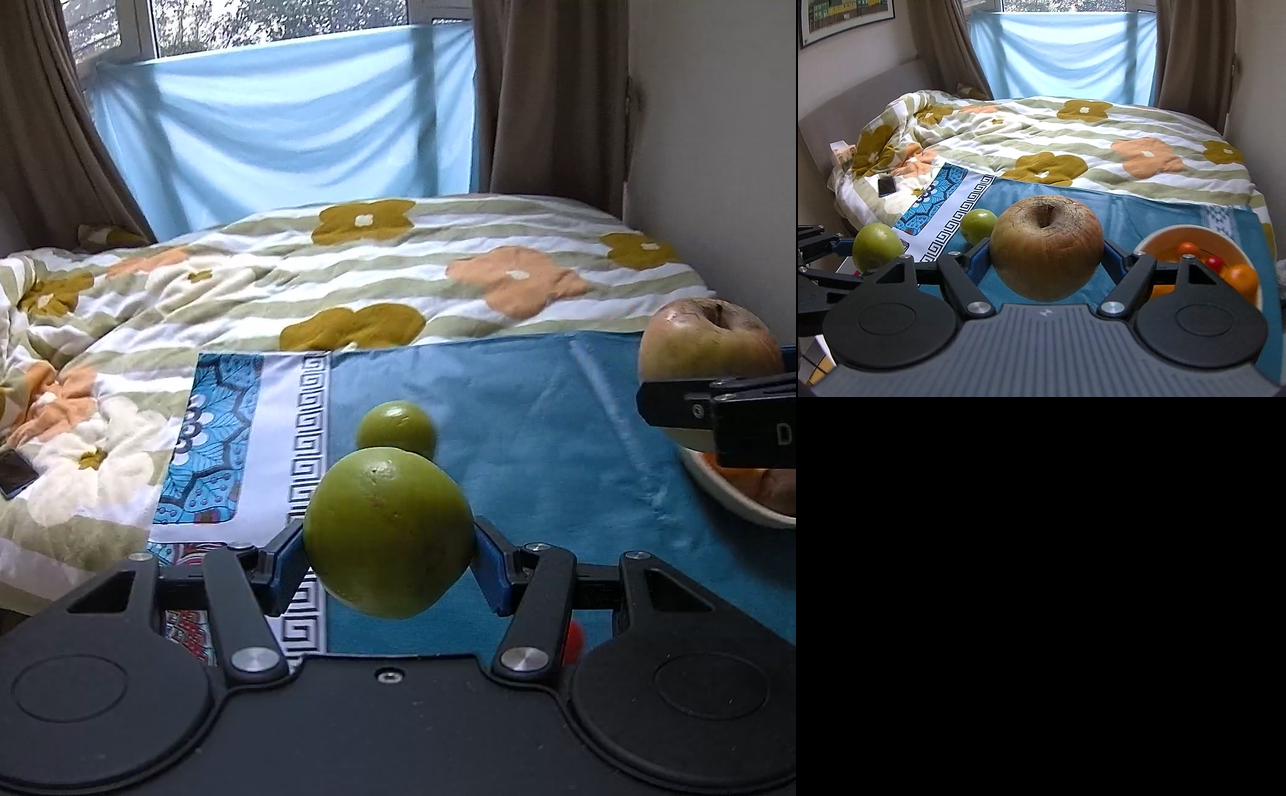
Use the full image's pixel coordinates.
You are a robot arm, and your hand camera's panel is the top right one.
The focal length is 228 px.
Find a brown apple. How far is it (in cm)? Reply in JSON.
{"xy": [1047, 246], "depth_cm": 10.3}
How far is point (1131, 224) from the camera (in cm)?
33.2
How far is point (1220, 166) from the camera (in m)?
0.707
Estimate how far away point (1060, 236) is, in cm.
10.6
